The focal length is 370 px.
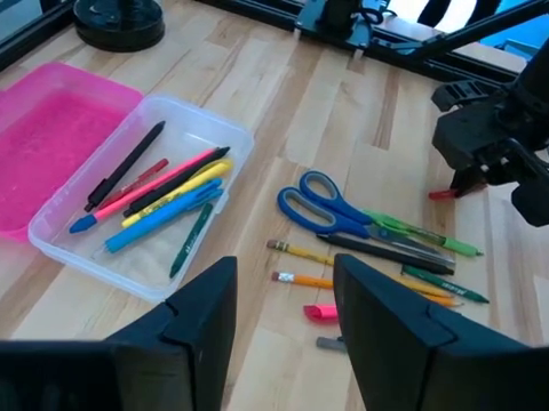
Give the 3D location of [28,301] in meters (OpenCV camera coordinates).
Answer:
(-0.201, 0.079, 0.288)

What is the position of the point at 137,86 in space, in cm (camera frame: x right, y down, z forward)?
(-17.9, -15.7, 47.6)

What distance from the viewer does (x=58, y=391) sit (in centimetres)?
3.4

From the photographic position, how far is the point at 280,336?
0.317 metres

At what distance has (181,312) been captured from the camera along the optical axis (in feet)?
0.226

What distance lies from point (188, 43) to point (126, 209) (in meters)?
0.322

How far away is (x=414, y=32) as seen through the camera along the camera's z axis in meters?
0.689

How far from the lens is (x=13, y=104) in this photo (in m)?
0.386

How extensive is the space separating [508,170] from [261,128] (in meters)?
0.272

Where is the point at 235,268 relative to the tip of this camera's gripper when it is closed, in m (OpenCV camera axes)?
(-0.014, -0.003, -0.013)

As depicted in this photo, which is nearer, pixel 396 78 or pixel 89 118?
pixel 89 118

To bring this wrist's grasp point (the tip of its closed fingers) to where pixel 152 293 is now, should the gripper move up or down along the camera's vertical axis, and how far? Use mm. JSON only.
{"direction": "down", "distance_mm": 48}

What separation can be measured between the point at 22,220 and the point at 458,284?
0.428 metres

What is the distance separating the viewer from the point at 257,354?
304mm

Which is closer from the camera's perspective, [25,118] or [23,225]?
[23,225]

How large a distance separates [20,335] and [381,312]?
0.305 m

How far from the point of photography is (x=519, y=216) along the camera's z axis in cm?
46.7

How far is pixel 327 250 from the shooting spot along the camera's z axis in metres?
0.379

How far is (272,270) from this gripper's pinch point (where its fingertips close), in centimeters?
24.7

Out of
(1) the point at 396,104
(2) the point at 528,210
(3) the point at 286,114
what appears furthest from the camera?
(1) the point at 396,104

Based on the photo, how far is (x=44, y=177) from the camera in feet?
1.174

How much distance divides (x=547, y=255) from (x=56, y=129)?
0.573m

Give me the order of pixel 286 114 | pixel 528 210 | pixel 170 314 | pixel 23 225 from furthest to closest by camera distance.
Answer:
pixel 286 114, pixel 528 210, pixel 23 225, pixel 170 314

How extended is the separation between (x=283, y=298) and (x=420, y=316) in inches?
10.92

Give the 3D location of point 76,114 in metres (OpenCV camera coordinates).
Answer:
(-0.231, -0.106, 0.417)

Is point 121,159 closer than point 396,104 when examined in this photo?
Yes

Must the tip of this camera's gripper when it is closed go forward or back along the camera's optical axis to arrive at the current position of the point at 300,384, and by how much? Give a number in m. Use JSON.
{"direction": "forward", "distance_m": 0.187}
